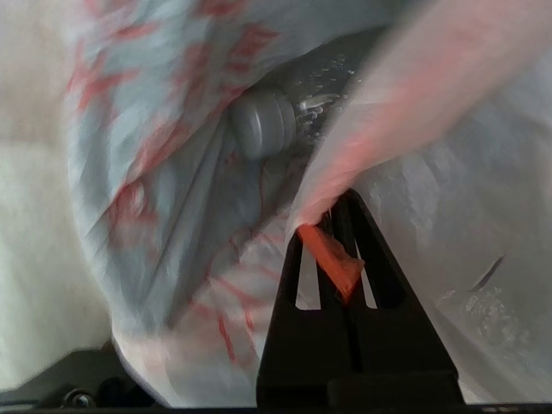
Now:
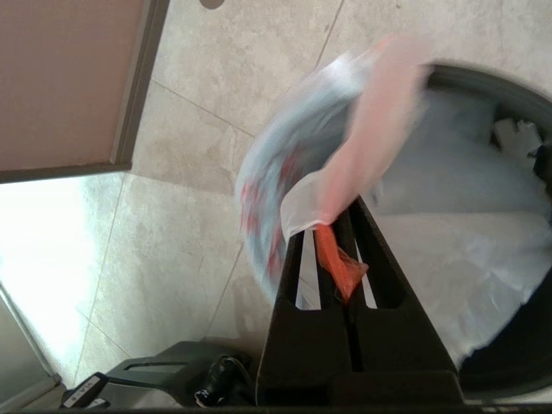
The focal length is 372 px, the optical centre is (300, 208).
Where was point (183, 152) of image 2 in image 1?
[31, 99]
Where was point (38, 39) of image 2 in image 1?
out of view
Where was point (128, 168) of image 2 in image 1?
out of view
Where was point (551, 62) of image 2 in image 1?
out of view
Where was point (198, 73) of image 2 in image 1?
out of view
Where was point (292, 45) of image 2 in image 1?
out of view
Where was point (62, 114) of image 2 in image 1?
out of view
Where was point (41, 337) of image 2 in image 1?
out of view
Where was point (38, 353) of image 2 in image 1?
out of view
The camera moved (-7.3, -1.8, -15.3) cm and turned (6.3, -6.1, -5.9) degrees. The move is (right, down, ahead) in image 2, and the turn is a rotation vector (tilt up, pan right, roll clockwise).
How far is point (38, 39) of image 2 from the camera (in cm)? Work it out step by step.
Same point in image 1: out of view, so can't triangulate
Depth by eye: about 51.5 cm
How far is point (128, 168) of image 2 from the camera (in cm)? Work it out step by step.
Same point in image 1: out of view, so can't triangulate
Depth by eye: about 75.7 cm
